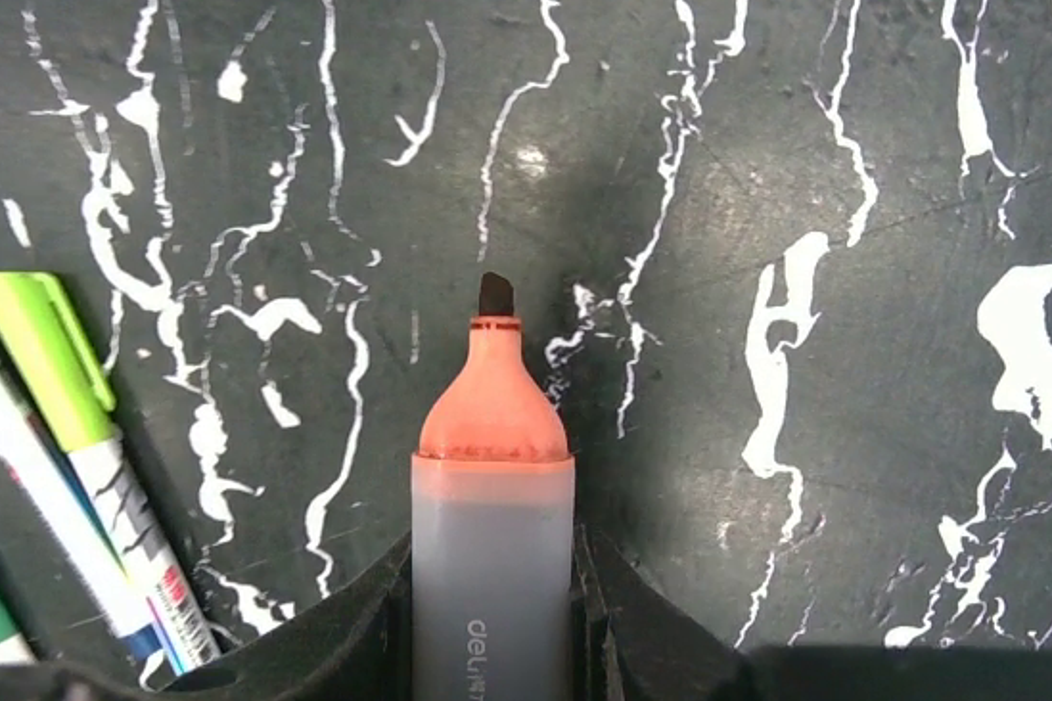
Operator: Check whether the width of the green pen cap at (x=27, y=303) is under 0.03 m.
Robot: yes
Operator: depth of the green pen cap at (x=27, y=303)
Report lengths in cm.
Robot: Along the camera's viewing axis, the green pen cap at (x=27, y=303) is 16.1 cm out.
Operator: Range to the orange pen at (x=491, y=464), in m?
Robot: From the viewpoint of this photo, the orange pen at (x=491, y=464) is 0.117 m away.
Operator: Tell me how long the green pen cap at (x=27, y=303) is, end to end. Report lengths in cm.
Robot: A ruler laid along the green pen cap at (x=27, y=303) would read about 3.9 cm.
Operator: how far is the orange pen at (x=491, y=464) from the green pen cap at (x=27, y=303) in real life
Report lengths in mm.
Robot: The distance from the green pen cap at (x=27, y=303) to the orange pen at (x=491, y=464) is 117 mm.
